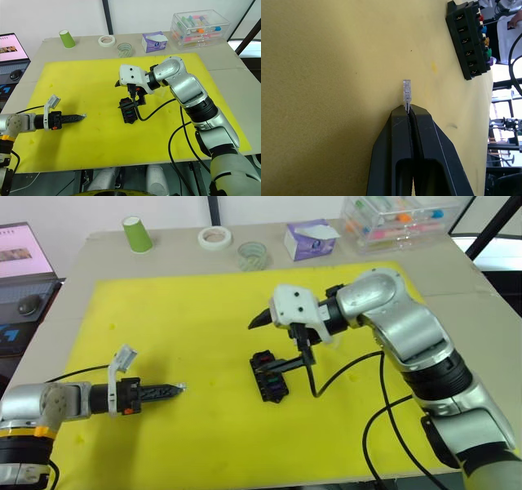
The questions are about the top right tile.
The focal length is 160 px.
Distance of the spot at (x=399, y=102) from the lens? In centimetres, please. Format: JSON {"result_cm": 9.6}
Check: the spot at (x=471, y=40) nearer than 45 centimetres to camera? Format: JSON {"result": true}
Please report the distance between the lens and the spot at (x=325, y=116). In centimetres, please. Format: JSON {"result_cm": 6.1}
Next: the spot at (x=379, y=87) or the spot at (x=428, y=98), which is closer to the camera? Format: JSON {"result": "spot at (x=379, y=87)"}
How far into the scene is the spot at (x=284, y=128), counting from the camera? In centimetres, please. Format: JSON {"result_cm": 5.0}
